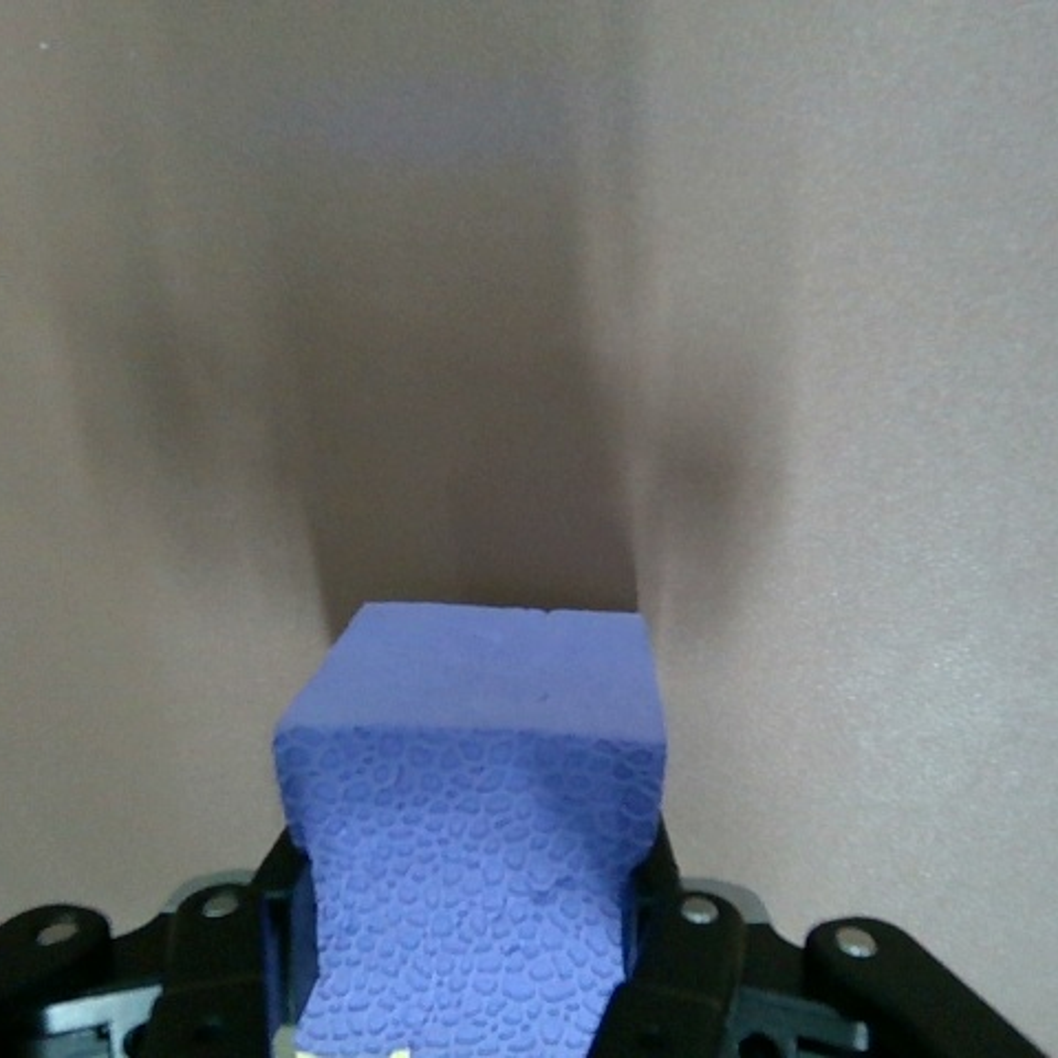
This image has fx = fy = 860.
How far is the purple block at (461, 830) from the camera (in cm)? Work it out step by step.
Actual size ≈ 5.5 cm
Edge pixels: (292, 830), (653, 830)
Apparent size = 653 − 292 = 361 px
Distance = focal length × actual size ÷ apparent size = 860 × 5.5 ÷ 361 = 13.1 cm
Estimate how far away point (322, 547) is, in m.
0.19
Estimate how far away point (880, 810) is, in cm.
18.5
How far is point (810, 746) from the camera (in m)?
0.18
